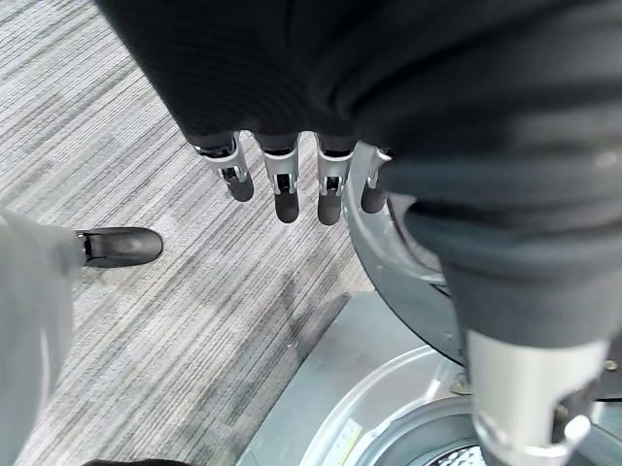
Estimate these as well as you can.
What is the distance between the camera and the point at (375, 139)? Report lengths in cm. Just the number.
6.9
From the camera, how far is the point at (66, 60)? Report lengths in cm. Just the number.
52.5
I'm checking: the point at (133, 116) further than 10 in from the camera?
Yes.
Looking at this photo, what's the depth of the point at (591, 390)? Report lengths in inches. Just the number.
2.5
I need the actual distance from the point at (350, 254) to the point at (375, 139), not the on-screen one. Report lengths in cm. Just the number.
62.4
